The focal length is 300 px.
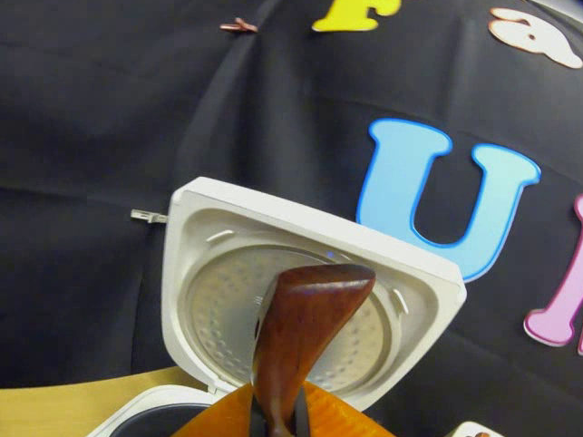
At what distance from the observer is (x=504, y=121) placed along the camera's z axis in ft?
1.448

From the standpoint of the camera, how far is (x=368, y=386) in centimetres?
21.7

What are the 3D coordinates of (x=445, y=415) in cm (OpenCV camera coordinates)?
(36.6, 48.9, 44.4)

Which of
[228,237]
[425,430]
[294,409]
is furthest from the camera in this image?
[425,430]

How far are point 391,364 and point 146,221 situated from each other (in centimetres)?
63.4

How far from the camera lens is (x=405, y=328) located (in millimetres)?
199

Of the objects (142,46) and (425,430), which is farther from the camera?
(142,46)

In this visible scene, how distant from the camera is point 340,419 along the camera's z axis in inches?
3.37

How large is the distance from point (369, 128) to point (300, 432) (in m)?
0.552

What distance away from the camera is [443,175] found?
0.485 m

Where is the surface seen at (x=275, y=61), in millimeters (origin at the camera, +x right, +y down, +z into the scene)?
(-31, -409, 574)

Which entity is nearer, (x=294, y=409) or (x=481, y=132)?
(x=294, y=409)

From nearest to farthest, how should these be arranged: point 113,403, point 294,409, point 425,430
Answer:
1. point 294,409
2. point 113,403
3. point 425,430

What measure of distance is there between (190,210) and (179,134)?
20.02 inches

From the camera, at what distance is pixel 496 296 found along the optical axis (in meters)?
0.410

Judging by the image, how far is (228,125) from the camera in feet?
1.972

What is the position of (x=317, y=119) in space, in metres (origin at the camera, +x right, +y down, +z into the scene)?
(0.054, -0.227, 0.555)

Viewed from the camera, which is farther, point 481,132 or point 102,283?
point 102,283

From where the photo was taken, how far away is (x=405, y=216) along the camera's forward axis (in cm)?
50.7

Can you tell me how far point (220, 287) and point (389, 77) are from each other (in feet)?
1.815

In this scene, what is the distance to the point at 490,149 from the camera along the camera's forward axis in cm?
44.4

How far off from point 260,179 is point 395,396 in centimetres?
60.3

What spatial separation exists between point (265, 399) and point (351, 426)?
0.118 feet
